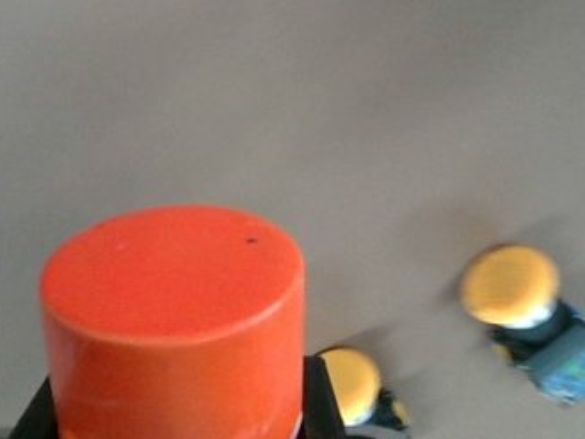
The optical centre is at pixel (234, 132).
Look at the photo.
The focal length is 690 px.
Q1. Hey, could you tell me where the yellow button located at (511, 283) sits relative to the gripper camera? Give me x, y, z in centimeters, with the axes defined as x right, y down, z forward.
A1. (11.8, 6.4, 29.2)

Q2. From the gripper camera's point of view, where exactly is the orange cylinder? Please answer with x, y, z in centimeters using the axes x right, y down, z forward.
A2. (-1.0, 2.6, 10.4)

